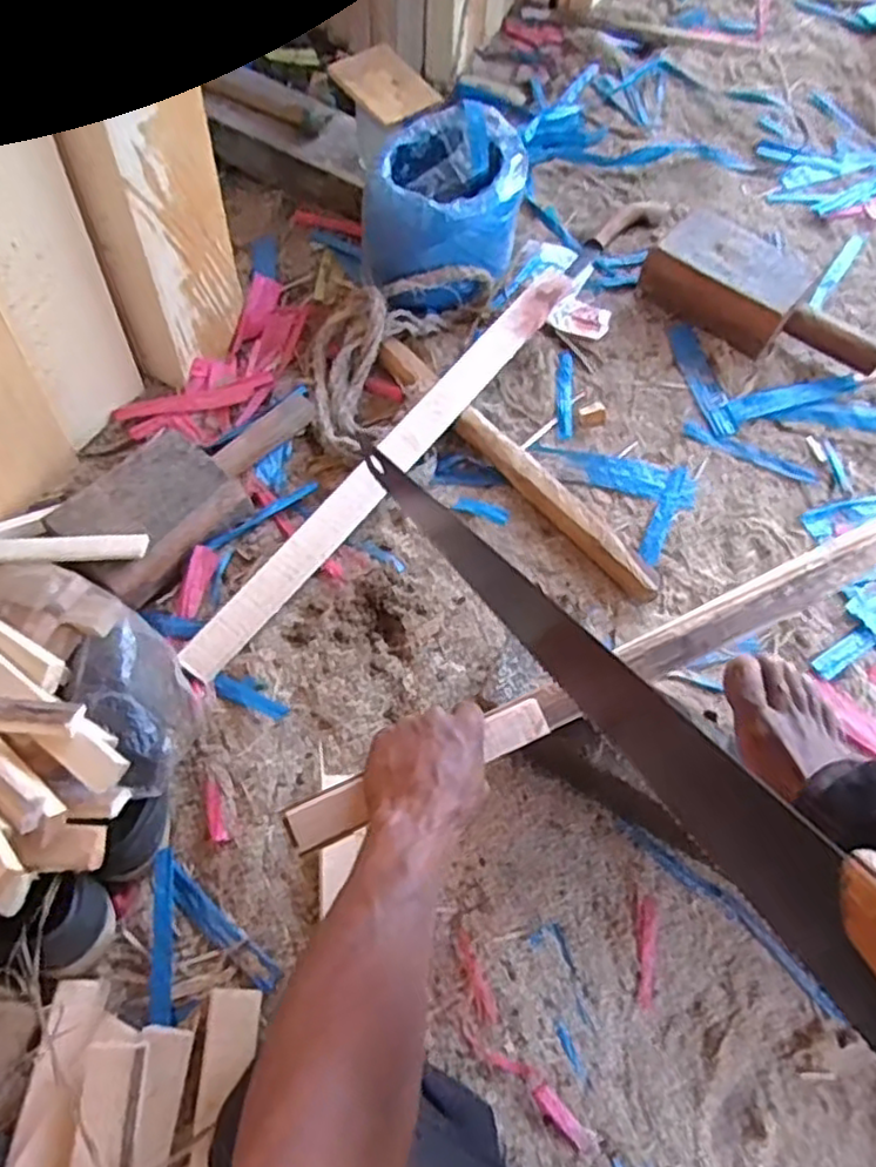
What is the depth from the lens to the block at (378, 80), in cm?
92.2
